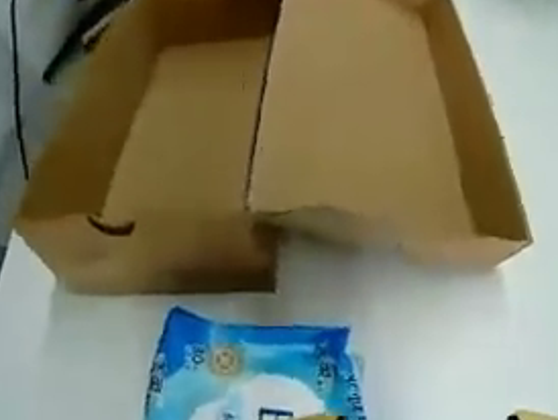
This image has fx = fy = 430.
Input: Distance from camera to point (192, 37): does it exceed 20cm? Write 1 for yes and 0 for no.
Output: 1
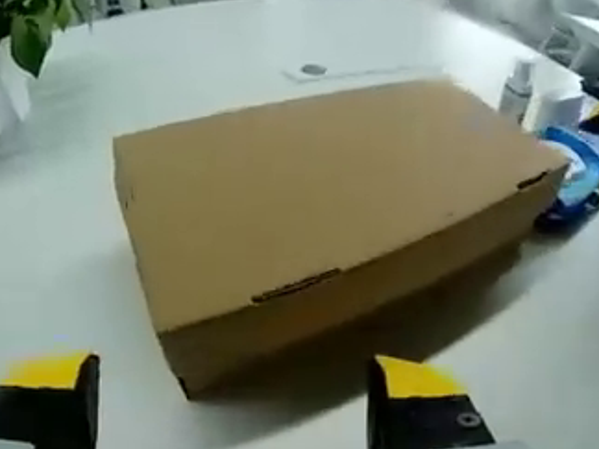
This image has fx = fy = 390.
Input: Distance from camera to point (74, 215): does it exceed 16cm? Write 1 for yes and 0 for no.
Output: 1
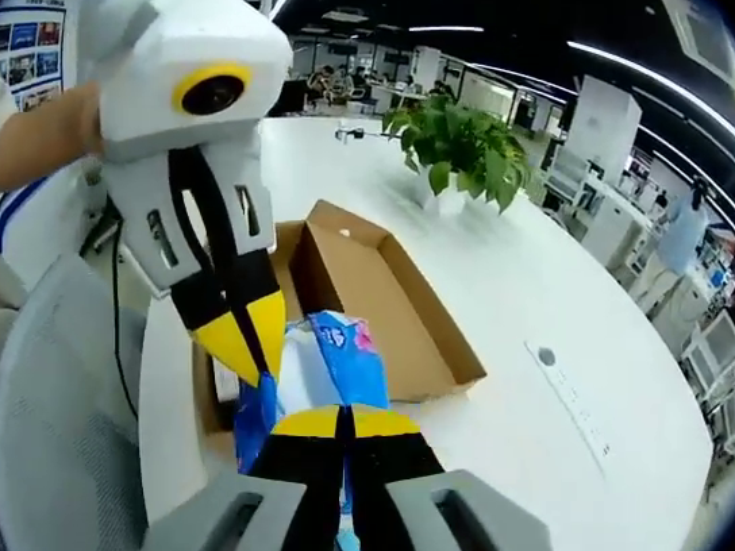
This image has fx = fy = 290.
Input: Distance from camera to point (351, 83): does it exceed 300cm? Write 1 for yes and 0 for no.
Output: 1
